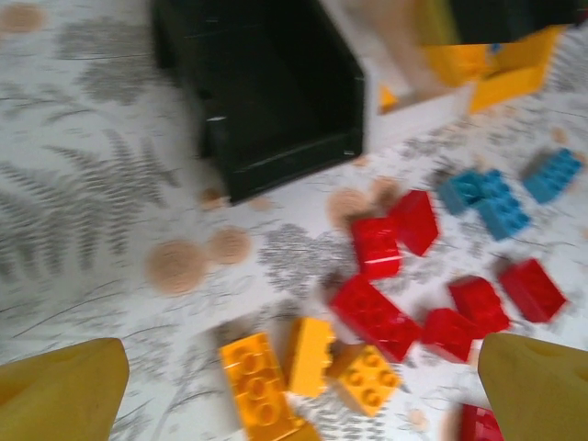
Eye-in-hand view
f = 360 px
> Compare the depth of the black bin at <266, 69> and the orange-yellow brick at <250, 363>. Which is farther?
The black bin
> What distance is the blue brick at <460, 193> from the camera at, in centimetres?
32.1 centimetres
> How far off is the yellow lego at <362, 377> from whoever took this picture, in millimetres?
224 millimetres
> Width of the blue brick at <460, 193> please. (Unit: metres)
0.039 metres
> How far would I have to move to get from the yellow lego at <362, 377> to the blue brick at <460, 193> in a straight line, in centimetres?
19.0 centimetres
